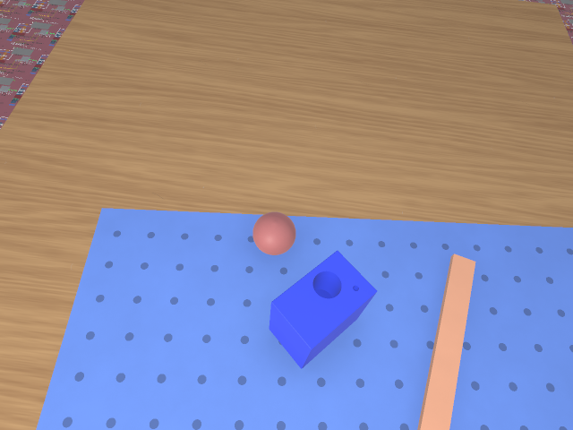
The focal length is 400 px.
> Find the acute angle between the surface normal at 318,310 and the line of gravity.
about 0°
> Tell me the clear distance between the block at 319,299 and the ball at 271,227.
about 44 mm
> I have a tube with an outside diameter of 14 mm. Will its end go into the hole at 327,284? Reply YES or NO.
YES
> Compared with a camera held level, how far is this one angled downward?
about 59°
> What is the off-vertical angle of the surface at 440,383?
about 90°
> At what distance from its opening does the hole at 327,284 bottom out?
about 41 mm
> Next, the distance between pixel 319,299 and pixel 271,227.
about 95 mm
